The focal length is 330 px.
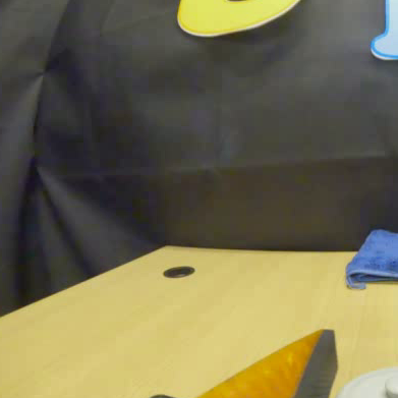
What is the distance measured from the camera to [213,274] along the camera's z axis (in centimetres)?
55.3

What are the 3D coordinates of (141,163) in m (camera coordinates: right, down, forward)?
(-0.141, -0.089, 0.768)

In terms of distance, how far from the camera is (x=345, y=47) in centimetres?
48.2

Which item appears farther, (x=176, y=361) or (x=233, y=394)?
(x=176, y=361)

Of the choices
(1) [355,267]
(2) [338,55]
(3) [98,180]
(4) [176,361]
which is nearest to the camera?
(4) [176,361]

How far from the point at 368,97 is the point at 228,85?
27.8 centimetres

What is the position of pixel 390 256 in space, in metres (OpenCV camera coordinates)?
(0.267, 0.099, 0.399)

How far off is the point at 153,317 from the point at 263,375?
35.7 centimetres

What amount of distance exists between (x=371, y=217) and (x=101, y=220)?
0.687 metres

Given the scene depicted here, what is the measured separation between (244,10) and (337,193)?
472mm

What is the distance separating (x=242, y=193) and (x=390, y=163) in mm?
291

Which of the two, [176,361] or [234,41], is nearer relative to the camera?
[176,361]

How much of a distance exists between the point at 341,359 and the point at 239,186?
442 mm

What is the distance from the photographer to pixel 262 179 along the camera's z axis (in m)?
0.611

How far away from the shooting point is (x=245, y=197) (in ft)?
2.098

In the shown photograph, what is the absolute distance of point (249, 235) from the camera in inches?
25.86

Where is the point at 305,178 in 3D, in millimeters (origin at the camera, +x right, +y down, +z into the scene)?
(192, -42, 561)

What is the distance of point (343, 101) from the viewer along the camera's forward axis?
1.637ft

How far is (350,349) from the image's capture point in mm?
257

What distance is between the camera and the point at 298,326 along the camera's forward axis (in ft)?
1.084

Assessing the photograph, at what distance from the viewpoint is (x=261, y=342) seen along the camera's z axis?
0.316 m

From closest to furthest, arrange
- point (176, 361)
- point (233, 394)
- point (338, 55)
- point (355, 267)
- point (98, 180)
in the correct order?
point (233, 394)
point (176, 361)
point (355, 267)
point (338, 55)
point (98, 180)

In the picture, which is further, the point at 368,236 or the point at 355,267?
the point at 368,236
